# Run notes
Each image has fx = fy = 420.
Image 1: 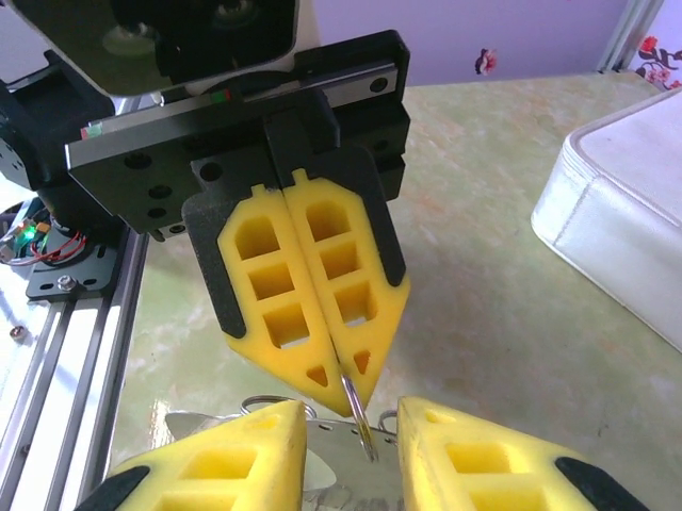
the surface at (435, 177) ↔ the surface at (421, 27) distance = 31 centimeters
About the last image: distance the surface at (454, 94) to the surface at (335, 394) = 58 centimeters
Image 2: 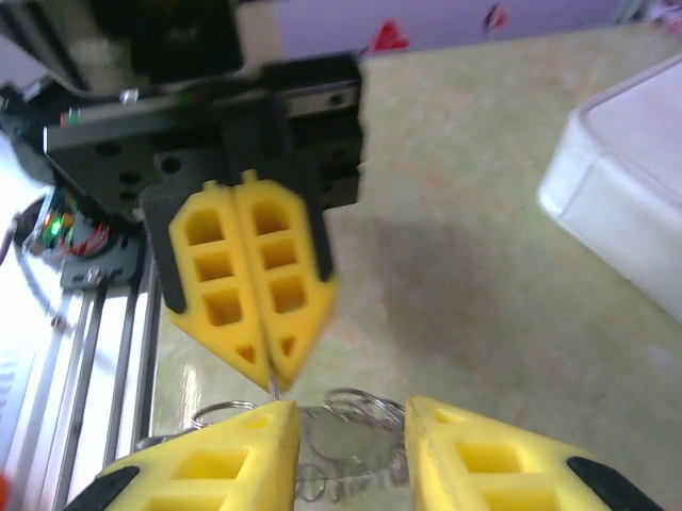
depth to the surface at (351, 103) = 15 centimeters
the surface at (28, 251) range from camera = 40 centimeters
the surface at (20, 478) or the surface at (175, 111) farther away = The surface at (20, 478)
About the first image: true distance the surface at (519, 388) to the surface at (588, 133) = 23 centimeters
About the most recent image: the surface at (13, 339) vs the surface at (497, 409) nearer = The surface at (497, 409)
